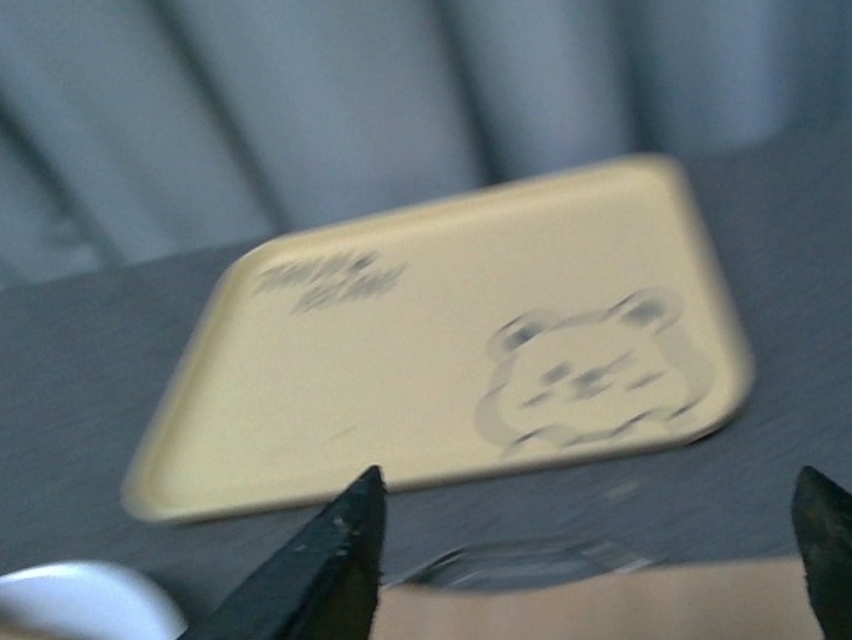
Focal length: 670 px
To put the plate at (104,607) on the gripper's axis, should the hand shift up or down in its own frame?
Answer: Down
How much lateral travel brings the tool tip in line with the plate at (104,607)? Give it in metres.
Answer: Left: 0.192 metres
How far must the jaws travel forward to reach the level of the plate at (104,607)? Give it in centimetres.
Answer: 11.5 centimetres
